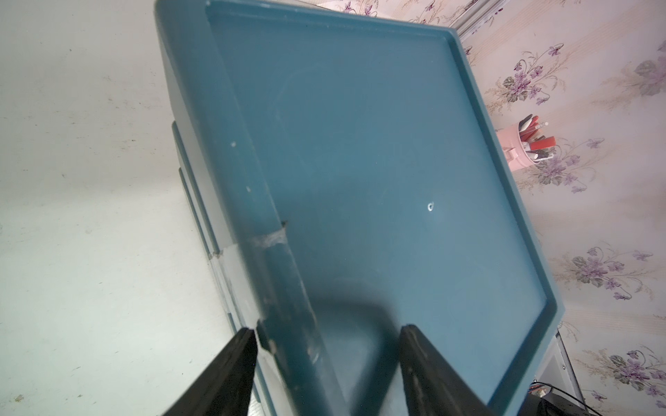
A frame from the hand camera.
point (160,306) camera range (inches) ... 9
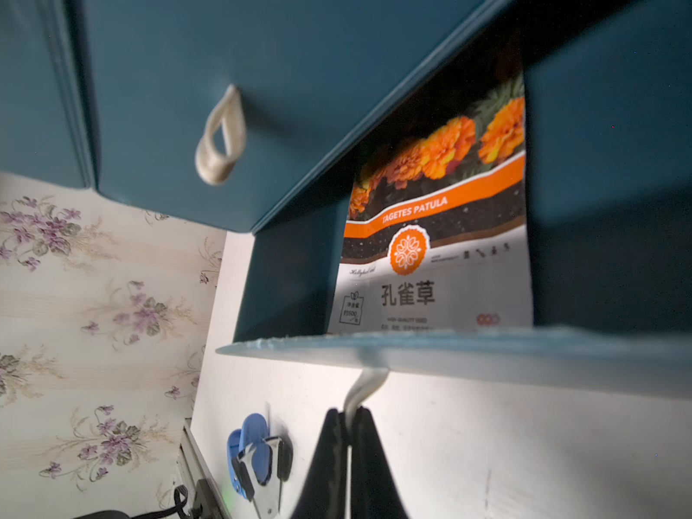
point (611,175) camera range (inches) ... 3
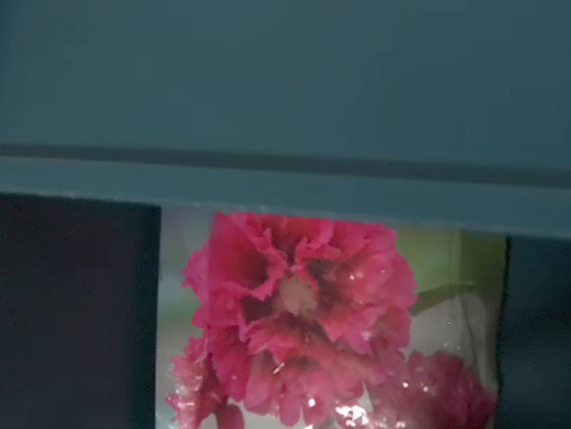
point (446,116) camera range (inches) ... 3
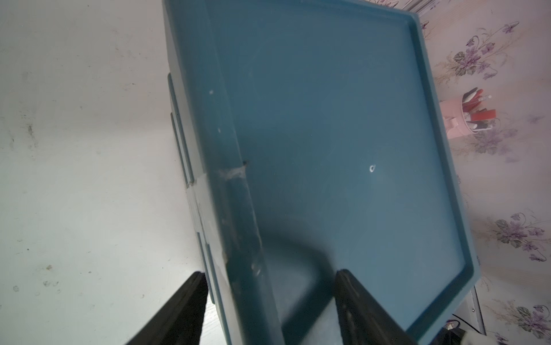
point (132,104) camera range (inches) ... 10
